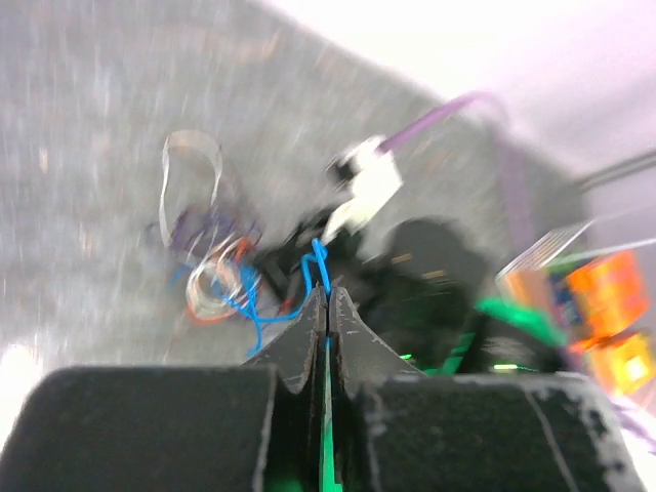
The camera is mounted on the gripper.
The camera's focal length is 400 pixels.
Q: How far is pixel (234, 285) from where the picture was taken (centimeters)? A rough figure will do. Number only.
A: 43
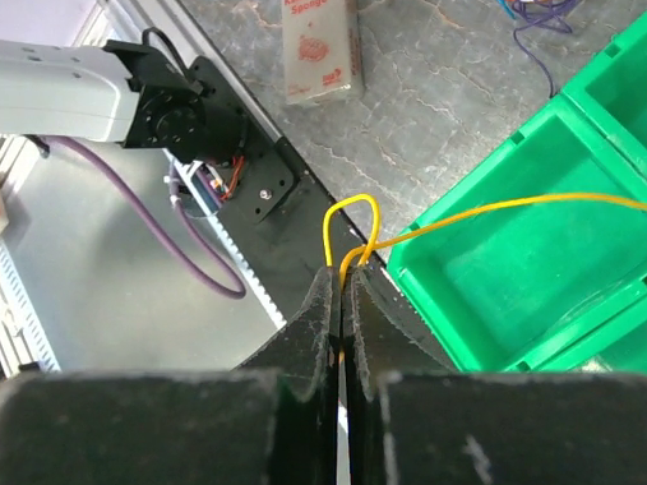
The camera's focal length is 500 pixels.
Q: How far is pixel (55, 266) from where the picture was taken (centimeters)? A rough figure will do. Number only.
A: 71
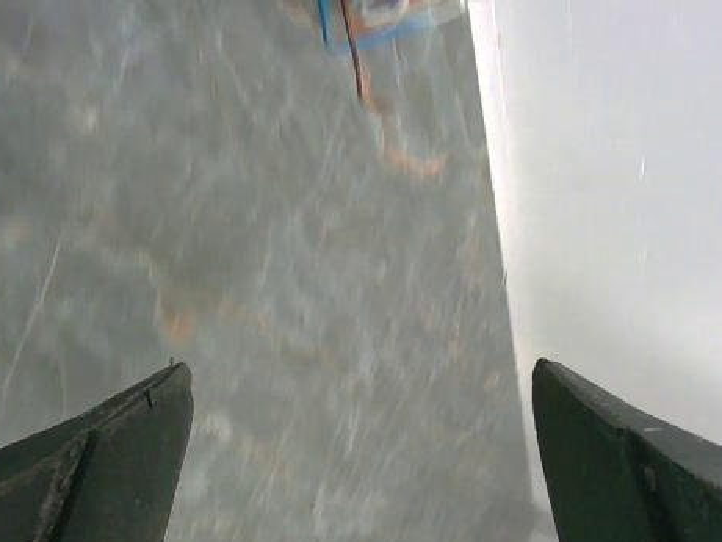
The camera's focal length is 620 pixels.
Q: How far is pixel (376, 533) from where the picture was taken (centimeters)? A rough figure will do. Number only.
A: 43
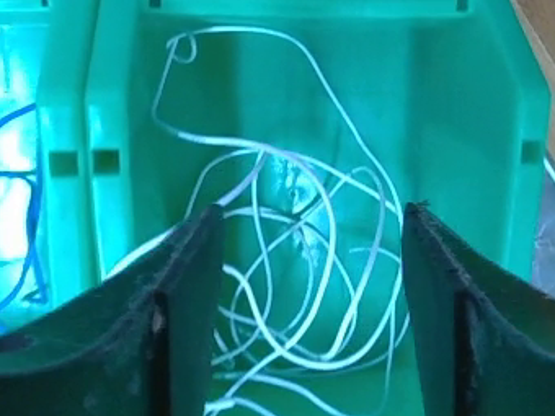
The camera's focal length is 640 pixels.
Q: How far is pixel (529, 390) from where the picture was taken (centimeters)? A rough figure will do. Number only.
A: 7
